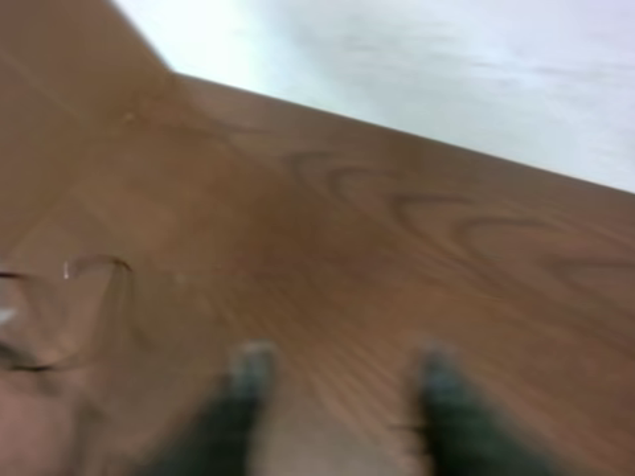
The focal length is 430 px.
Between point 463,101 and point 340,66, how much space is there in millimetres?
179

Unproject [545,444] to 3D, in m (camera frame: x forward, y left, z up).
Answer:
(0.354, -0.192, -0.174)

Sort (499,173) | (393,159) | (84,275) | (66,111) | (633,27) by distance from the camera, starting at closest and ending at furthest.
1. (633,27)
2. (499,173)
3. (393,159)
4. (84,275)
5. (66,111)

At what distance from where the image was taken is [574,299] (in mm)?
401

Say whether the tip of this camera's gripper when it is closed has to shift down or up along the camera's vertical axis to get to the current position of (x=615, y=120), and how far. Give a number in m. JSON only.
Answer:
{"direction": "up", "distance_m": 0.137}

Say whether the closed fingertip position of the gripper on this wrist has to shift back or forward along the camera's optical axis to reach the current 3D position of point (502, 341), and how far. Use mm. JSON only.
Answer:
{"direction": "forward", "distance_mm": 315}

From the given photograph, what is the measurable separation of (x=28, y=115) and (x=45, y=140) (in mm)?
56

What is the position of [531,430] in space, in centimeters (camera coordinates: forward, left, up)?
(36.4, -18.5, -16.6)

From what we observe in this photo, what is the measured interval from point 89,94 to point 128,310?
0.525 metres

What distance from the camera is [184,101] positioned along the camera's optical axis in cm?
91.4

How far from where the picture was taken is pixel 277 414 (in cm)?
47.1

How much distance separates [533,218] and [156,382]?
0.501 meters

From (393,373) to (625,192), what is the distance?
0.303 m

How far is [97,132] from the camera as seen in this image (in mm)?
954

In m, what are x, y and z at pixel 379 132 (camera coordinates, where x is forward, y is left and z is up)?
(0.623, -0.090, 0.153)

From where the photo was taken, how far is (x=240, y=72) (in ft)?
2.584

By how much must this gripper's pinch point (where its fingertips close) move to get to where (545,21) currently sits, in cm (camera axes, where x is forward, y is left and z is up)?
(23.8, -17.9, 20.6)

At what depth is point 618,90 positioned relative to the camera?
341 mm

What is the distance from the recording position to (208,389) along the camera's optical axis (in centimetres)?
52.5

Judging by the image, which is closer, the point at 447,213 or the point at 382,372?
the point at 382,372

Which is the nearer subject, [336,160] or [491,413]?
[491,413]

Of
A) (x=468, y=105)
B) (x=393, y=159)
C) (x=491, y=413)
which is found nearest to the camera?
(x=491, y=413)

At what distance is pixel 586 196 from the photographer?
44.5cm

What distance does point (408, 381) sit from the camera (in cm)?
42.9

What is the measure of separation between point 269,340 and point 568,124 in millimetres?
399

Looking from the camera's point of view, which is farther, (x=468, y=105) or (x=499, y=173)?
(x=499, y=173)

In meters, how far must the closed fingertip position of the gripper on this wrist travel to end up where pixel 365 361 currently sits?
0.379
